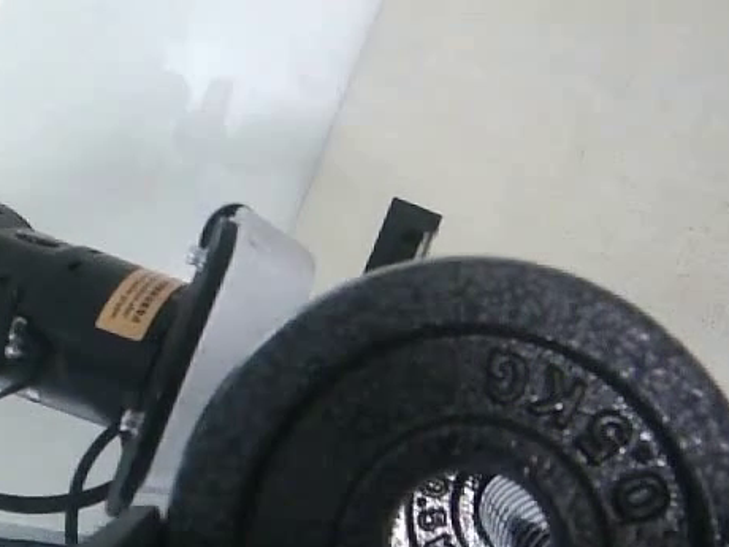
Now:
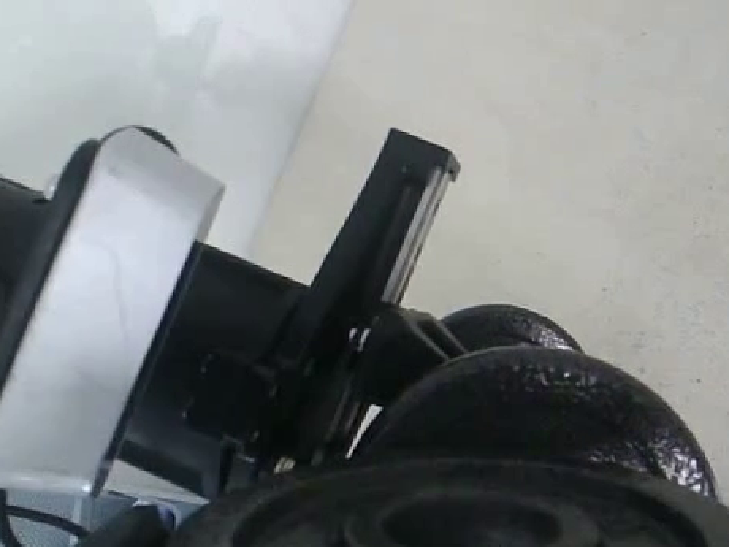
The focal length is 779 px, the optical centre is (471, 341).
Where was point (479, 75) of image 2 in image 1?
[476, 127]
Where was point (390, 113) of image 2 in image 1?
[395, 165]
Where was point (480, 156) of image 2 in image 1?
[479, 204]
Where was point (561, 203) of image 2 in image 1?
[555, 247]
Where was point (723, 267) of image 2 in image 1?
[705, 303]
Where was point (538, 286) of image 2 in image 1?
hidden
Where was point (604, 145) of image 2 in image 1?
[593, 191]
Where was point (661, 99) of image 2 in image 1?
[644, 146]
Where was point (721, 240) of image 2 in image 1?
[703, 278]
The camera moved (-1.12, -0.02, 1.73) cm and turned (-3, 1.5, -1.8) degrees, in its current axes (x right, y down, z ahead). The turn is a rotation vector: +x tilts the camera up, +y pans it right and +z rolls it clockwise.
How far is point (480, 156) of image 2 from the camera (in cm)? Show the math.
In image 1: (479, 204)
Lens distortion: small
Without the rotation = (479, 204) rotated by (3, -1.5, 1.8) degrees = (464, 162)
Disparity in x = 464 - 480 = -16 px
Pixels from centre = 464 - 471 = -7 px
Depth = (focal length * move right - pixels from centre * move ahead) / disparity = (779 * (-1.12) - (-7) * 1.73) / (-16) = (-872.48 - (-12.11)) / (-16) = -860.37 / (-16) = 53.8 cm
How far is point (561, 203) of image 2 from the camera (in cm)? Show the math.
In image 1: (555, 247)
Lens distortion: small
Without the rotation = (555, 247) rotated by (3, -1.5, 1.8) degrees = (539, 208)
Disparity in x = 539 - 561 = -22 px
Pixels from centre = 539 - 471 = 68 px
Depth = (focal length * move right - pixels from centre * move ahead) / disparity = (779 * (-1.12) - 68 * 1.73) / (-22) = (-872.48 - 117.64) / (-22) = -990.12 / (-22) = 45.0 cm
